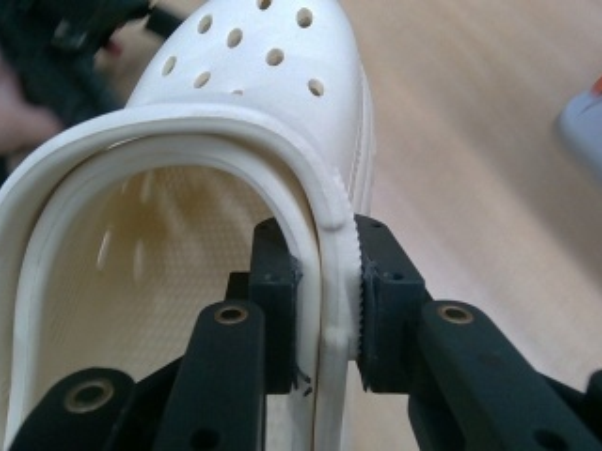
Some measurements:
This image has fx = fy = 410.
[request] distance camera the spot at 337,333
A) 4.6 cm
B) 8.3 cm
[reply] B
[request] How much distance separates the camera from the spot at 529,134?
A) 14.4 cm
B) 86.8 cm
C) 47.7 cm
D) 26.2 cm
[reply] D
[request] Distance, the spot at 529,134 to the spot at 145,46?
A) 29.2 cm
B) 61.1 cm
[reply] A
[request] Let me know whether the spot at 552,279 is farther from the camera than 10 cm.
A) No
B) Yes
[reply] B
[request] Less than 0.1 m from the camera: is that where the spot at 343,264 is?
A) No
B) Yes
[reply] B
